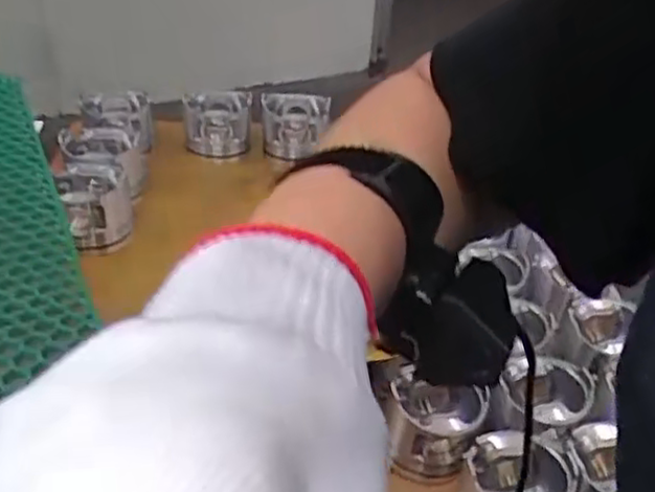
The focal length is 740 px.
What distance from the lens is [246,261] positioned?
19.4 cm

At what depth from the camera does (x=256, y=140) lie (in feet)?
4.181

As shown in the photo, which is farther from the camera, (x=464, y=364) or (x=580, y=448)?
(x=580, y=448)

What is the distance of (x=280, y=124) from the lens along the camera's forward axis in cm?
125.9

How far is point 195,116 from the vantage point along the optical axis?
1197 mm

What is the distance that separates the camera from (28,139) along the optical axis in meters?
0.515

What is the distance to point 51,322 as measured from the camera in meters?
0.355

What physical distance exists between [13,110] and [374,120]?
1.096ft

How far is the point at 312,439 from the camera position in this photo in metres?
0.140

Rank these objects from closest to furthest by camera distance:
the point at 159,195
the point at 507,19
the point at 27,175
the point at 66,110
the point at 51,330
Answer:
the point at 507,19 → the point at 51,330 → the point at 27,175 → the point at 159,195 → the point at 66,110

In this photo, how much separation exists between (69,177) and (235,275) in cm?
90.8

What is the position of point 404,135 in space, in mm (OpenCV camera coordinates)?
(33, -48, 323)

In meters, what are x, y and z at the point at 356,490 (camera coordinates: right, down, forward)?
(0.006, 0.049, 0.148)

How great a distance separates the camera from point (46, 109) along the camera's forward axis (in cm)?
191.4

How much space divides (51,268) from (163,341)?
0.870ft

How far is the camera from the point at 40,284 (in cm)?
38.5

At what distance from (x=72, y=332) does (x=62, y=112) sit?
1.685 metres

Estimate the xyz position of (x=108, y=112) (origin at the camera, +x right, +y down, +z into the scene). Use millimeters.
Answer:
(-362, -220, 1234)

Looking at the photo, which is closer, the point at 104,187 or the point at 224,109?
the point at 104,187

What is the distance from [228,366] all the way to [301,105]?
1.175 m

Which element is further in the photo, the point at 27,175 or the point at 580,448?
the point at 580,448

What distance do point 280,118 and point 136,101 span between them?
0.239 metres

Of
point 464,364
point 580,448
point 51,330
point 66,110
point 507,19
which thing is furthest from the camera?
point 66,110
